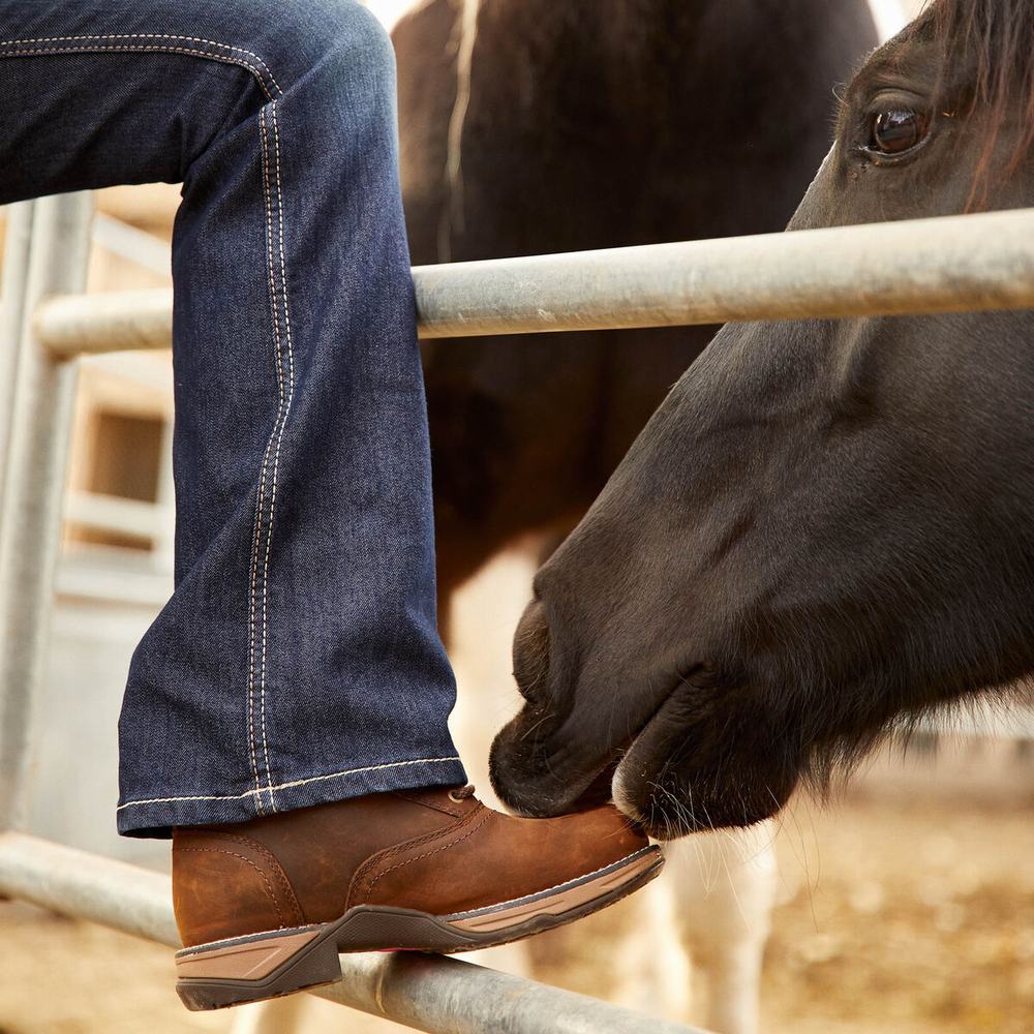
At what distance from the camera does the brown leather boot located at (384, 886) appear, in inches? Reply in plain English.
The estimated depth of the brown leather boot located at (384, 886) from the camera is 41.7 inches.
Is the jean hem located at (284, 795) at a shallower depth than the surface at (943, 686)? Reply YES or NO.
YES
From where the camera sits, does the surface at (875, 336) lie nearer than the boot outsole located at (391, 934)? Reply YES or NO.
NO
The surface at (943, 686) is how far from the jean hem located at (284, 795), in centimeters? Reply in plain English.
distance from the jean hem located at (284, 795) to the surface at (943, 686) is roughly 46.5 centimeters
